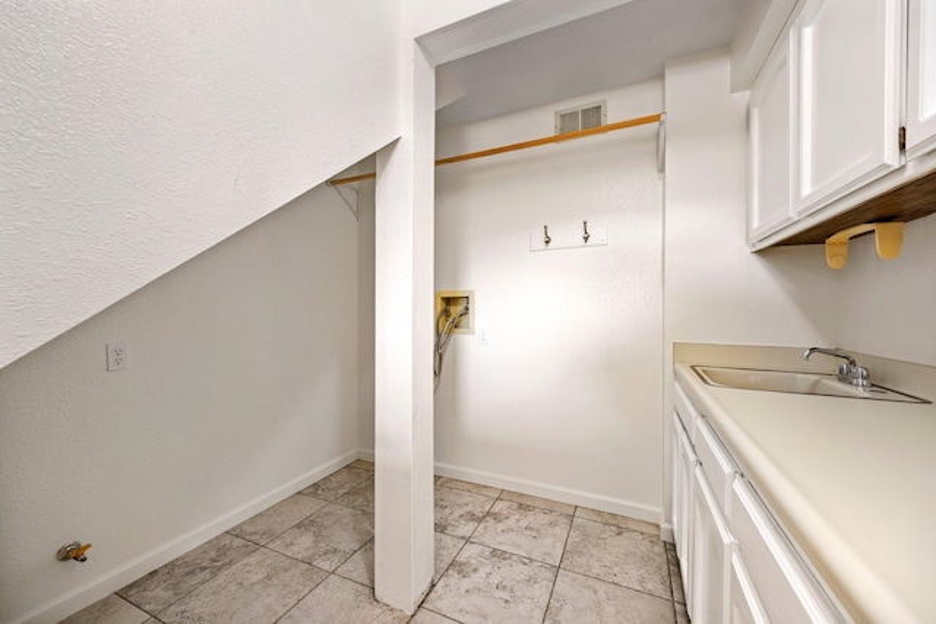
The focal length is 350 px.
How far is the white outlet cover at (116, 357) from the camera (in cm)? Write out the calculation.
Endpoints: (116, 343), (116, 371)
Actual size: about 12.2 cm
Apparent size = 371 - 343 = 28 px
Distance = focal length * actual size / apparent size = 350 * 12.2 / 28 = 152.5 cm
